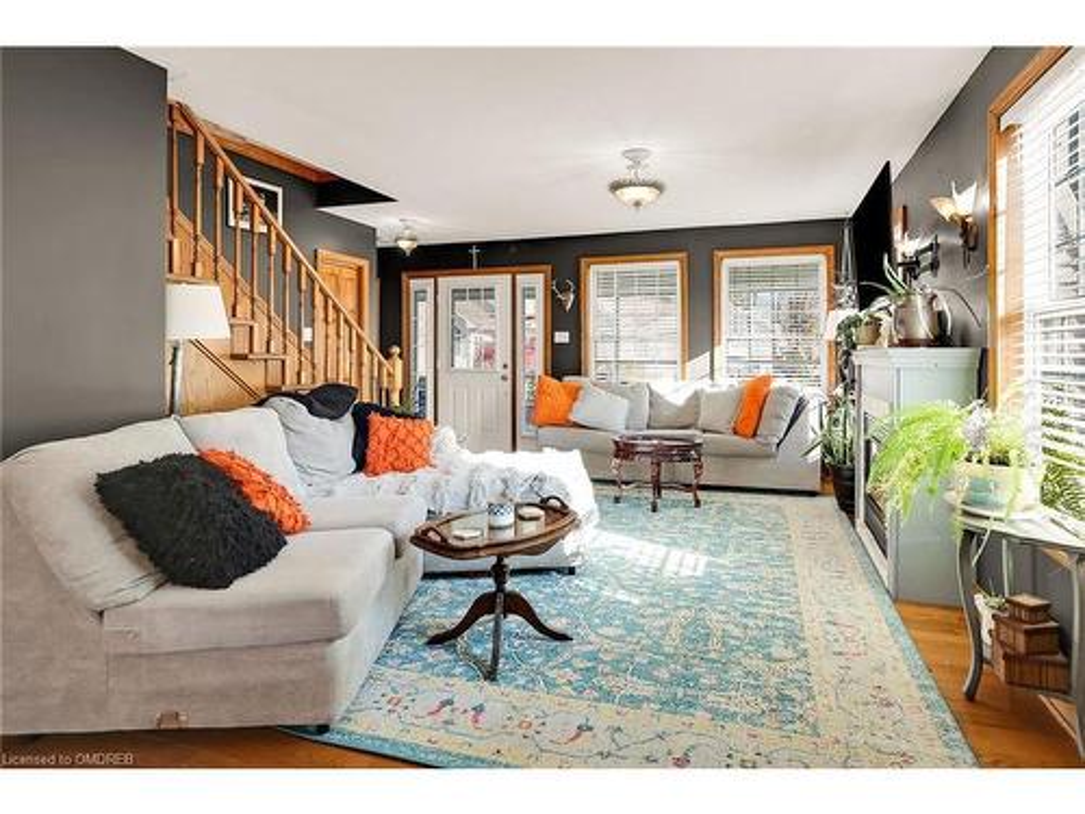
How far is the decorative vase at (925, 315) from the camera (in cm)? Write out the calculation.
Endpoints: (891, 319), (951, 319)
True span ≈ 30.1 cm
Apparent span = 951 − 891 = 60 px
Focal length ≈ 650 px
Depth = focal length × true span / apparent span = 650 × 30.1 / 60 = 326.1 cm
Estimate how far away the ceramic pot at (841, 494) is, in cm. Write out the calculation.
Endpoints: (845, 464), (847, 516)
True span ≈ 37.4 cm
Apparent span = √((847 − 845)² + (516 − 464)²) = 52 px
Depth = focal length × true span / apparent span = 650 × 37.4 / 52 = 467.5 cm
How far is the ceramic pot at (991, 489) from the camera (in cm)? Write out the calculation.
Endpoints: (954, 488), (1038, 493)
True span ≈ 27.2 cm
Apparent span = √((1038 − 954)² + (493 − 488)²) = 84 px
Depth = focal length × true span / apparent span = 650 × 27.2 / 84 = 210.5 cm
